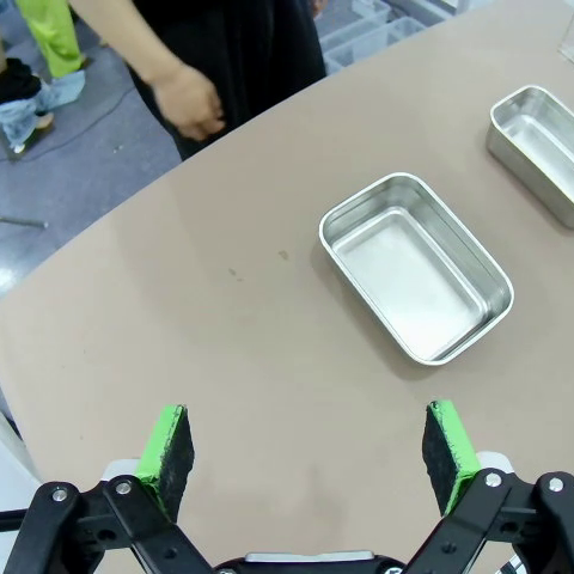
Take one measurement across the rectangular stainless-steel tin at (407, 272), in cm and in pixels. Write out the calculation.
True size: about 12.4 cm
Opposite edges: (369, 303), (464, 226)
Size in the image = sqrt((464 - 369)^2 + (303 - 226)^2) = 122 px
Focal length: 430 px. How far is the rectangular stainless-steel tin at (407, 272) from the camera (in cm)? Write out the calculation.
Depth = focal length * true size / size in the image = 430 * 12.4 / 122 = 43.7 cm
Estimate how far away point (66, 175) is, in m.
1.656
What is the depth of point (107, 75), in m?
1.881
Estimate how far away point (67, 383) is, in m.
0.434
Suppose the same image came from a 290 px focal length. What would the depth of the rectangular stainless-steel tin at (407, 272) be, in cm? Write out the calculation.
Depth = focal length * true size / size in the image = 290 * 12.4 / 122 = 29.5 cm
